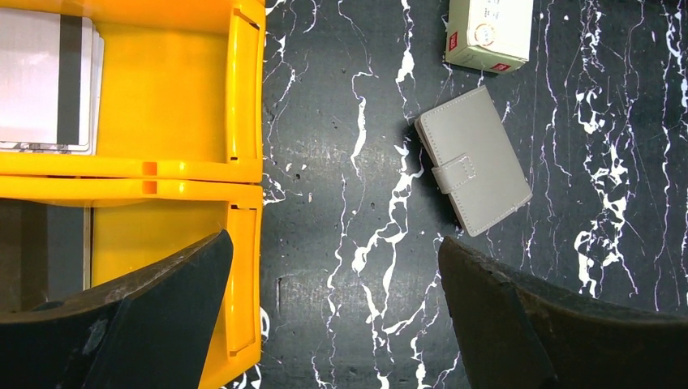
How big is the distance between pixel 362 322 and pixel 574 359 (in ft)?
0.76

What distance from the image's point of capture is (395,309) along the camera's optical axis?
0.944 feet

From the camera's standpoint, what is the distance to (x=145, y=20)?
23.6cm

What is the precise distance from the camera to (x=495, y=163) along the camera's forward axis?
0.28 m

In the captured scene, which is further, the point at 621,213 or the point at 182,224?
the point at 621,213

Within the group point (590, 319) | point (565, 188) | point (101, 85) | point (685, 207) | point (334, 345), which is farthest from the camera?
point (685, 207)

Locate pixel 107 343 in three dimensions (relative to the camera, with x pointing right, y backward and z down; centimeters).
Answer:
(-4.7, -7.0, 3.0)

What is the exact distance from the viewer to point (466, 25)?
0.27 m

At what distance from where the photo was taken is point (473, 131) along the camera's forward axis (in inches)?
10.87

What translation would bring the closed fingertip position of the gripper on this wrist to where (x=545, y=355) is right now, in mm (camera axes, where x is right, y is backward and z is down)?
(46, 77, 15)

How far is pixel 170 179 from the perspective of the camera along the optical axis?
0.18 m

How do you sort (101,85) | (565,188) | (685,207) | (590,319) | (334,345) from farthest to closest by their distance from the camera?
(685,207) → (565,188) → (334,345) → (101,85) → (590,319)

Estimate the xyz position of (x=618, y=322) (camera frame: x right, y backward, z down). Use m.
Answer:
(0.044, -0.055, 0.020)

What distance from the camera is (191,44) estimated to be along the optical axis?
0.822ft

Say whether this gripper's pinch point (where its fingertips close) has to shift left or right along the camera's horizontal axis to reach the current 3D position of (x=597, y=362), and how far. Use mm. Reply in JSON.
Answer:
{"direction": "right", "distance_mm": 46}

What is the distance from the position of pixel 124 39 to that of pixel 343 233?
0.21m

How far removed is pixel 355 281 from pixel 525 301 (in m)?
0.21

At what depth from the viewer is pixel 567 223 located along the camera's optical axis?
0.32 m

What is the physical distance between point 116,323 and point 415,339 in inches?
10.32

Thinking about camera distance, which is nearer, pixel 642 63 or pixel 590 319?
pixel 590 319

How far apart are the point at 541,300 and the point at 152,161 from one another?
176mm

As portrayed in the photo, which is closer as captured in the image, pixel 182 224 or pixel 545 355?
pixel 545 355

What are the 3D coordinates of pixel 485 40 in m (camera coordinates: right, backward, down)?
(0.112, -0.264, -0.120)

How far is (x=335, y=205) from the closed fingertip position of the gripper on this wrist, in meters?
0.13

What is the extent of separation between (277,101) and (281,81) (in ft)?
0.05

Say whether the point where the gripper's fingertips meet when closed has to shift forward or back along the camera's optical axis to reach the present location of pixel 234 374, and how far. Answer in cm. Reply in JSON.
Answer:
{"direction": "forward", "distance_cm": 6.5}

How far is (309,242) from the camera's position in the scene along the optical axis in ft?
0.90
